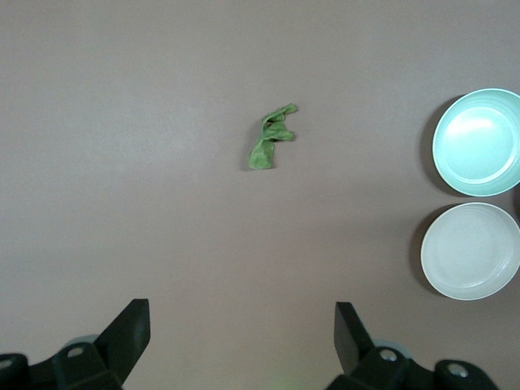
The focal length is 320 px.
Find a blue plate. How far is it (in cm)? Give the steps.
Pixel: (477, 133)
Edge pixels: (476, 91), (476, 196)
Span in the image = 196 - 91 = 105 px
True span ~ 19.4 cm
Distance from the camera = focal length * true span / span in the image = 320 * 19.4 / 105 = 59.1 cm
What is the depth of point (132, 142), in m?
0.610
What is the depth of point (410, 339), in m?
0.663
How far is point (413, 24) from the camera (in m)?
0.576
